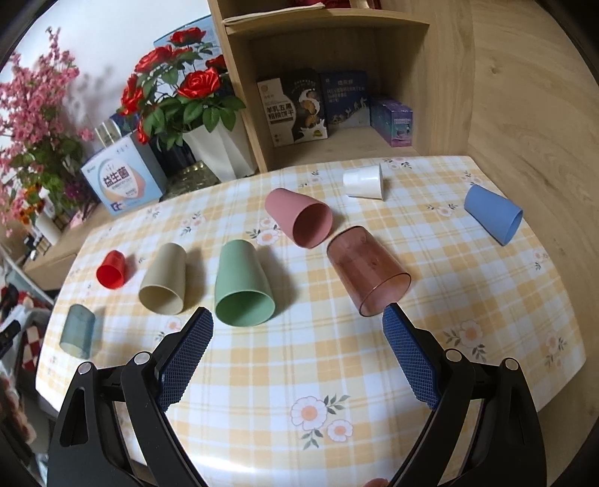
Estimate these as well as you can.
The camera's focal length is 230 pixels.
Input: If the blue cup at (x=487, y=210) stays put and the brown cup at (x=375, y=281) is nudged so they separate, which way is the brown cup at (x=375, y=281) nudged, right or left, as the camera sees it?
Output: Left.
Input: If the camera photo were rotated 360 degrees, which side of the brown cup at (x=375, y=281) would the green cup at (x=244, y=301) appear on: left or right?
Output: Left.
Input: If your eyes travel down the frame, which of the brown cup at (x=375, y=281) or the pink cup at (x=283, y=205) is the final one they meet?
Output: The brown cup.
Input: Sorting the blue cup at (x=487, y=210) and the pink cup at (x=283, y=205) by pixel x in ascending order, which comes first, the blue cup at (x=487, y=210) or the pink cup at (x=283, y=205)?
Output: The pink cup.
